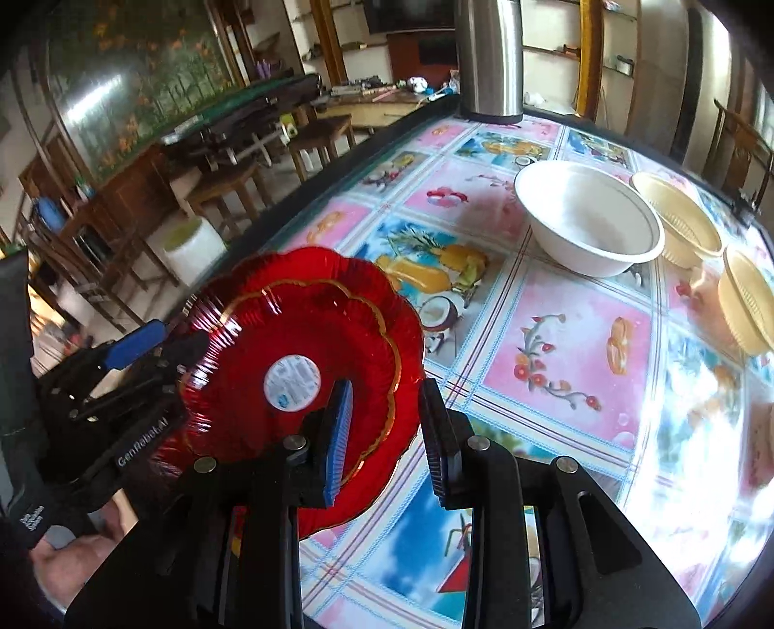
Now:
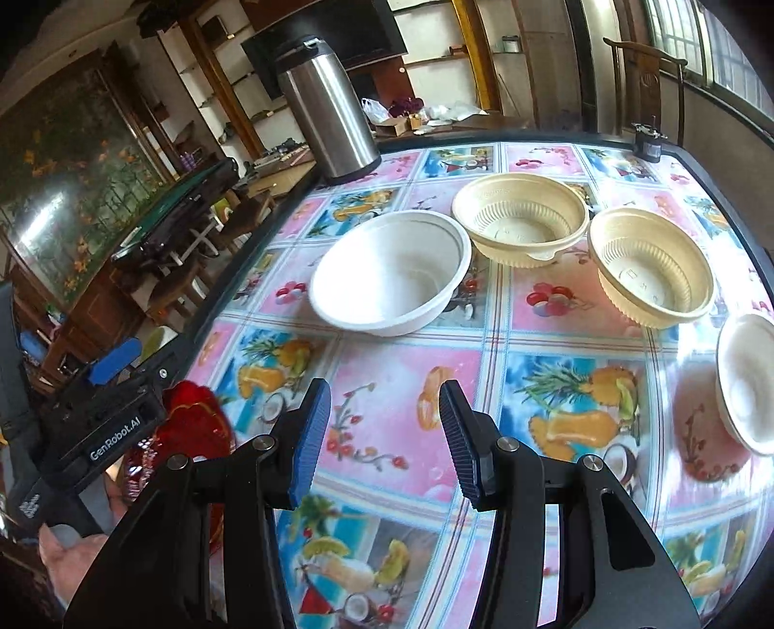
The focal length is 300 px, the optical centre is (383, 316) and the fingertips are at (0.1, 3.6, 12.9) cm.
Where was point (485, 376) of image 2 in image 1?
[655, 339]
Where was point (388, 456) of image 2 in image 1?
[582, 394]
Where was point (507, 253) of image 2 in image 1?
[678, 244]
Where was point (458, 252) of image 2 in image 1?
[649, 227]
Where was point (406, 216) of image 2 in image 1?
[596, 173]
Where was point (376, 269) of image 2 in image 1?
[565, 207]
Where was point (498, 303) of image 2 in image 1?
[658, 282]
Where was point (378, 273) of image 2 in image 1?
[567, 210]
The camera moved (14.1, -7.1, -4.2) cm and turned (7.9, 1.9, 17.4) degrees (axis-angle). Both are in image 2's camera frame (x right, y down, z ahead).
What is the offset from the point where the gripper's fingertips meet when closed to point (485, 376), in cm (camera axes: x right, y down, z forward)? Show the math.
Match in image 1: (655, 339)
Lens distortion: too large to triangulate
Depth ≈ 22.1 cm
Right of the camera ≈ 8.0 cm
Down from the camera ≈ 4.7 cm
From the fingertips = (right, down, depth) − fingertips = (8.0, 4.7, 22.1) − (0.1, 3.6, 12.9) = (7.9, 1.1, 9.2) cm
Is that point where the fingertips would close? no
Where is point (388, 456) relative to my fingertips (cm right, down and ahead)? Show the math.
Match in image 1: (582, 394)
Lens distortion: too large to triangulate
Depth ≈ 20.7 cm
Right of the camera ≈ 0.4 cm
Down from the camera ≈ 10.5 cm
From the fingertips = (right, down, depth) − fingertips = (0.4, 10.5, 20.7) − (0.1, 3.6, 12.9) = (0.3, 6.9, 7.8) cm
Is that point where the fingertips would close? no
